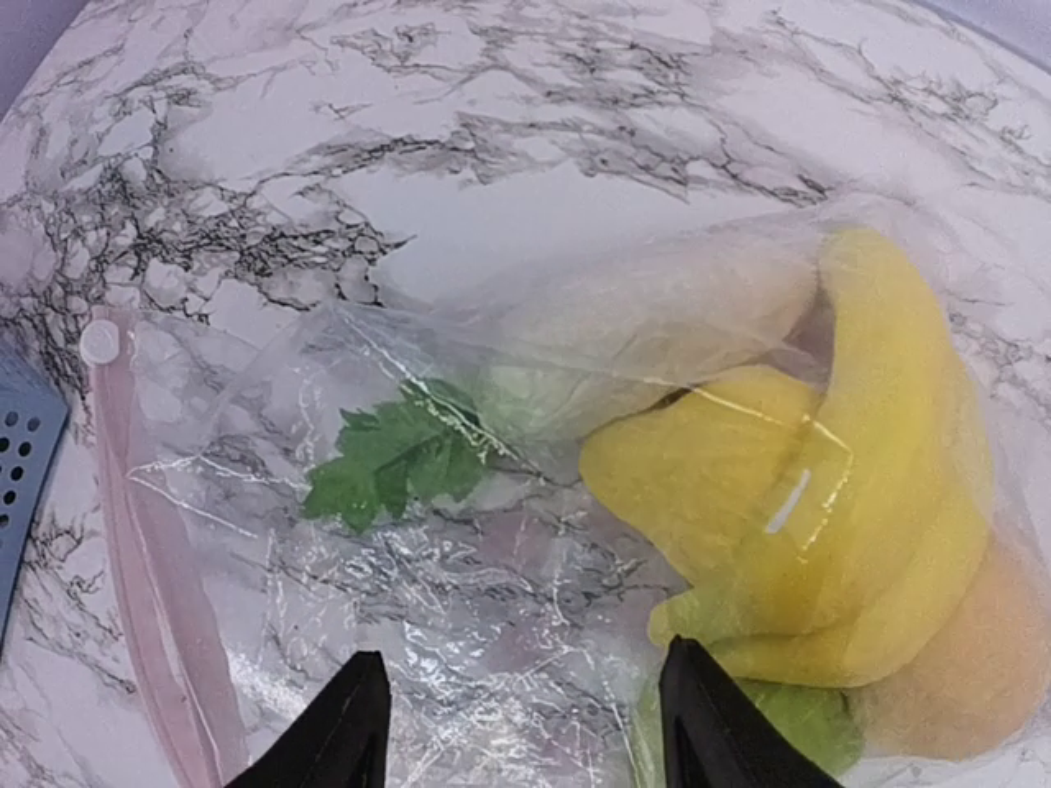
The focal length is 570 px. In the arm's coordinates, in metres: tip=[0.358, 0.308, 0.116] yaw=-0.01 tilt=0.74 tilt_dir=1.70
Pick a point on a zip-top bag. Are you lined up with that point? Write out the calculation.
Zip-top bag: at (413, 560)
Spot straight below the gripper: (558, 608)
Error right in the image ≈ -0.054 m
Error up in the image ≈ 0.017 m
Image right, in the arm's axes = (cos(yaw), sin(yaw)) = (cos(-0.01), sin(-0.01)) = (1.000, -0.010)
Image up, in the arm's axes = (-sin(yaw), cos(yaw)) = (0.010, 1.000)
Move = error right × image right + error up × image up = -0.054 × (1.000, -0.010) + 0.017 × (0.010, 1.000) = (-0.054, 0.018) m
Goal = tip + move = (0.358, 0.308) + (-0.054, 0.018) = (0.304, 0.326) m
Length of the move = √((-0.054)² + 0.018²) = 0.057 m
Lined up (within 0.02 m)? 0.057 ≥ 0.02, so no
